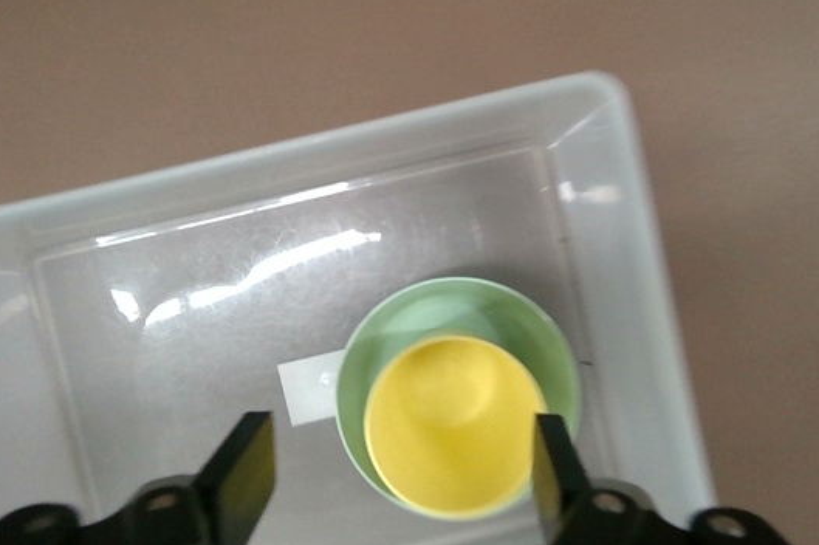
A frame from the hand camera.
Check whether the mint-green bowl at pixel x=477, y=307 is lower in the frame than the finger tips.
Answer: No.
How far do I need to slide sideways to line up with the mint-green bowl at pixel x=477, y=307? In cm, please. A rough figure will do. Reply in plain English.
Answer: About 3 centimeters to the right, I think.
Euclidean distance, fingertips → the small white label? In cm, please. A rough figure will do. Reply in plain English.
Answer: The fingertips are 18 centimeters from the small white label.
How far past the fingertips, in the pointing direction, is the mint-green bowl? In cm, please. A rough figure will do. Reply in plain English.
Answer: Roughly 14 centimeters.
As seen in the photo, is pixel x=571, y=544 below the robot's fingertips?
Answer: Yes.
